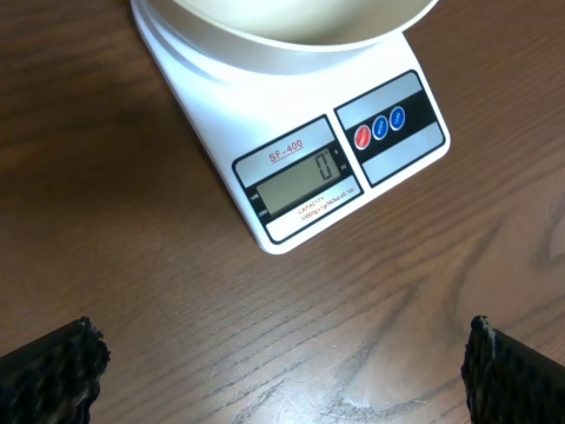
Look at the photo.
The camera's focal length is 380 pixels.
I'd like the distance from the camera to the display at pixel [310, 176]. 23.0 centimetres
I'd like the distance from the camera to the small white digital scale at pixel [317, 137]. 23.1 centimetres
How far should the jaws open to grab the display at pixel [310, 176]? 1.8 centimetres
